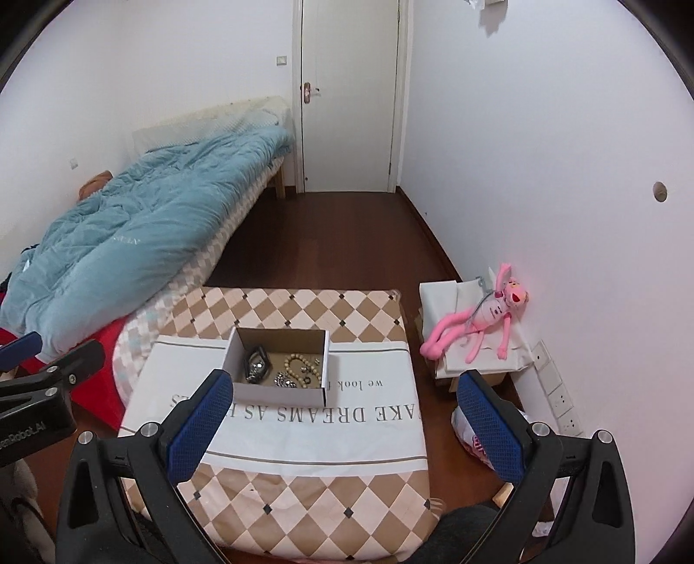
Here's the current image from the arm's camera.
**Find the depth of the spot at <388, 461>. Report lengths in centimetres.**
36.1 centimeters

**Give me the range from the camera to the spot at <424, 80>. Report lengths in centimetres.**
137.5 centimeters

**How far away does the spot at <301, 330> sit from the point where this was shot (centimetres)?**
47.7 centimeters

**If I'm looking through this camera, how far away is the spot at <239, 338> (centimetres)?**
48.4 centimeters

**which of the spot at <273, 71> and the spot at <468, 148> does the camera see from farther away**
The spot at <273, 71>

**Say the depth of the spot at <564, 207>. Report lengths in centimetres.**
55.9 centimeters

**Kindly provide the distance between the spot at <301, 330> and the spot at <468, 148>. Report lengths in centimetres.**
118.7 centimeters

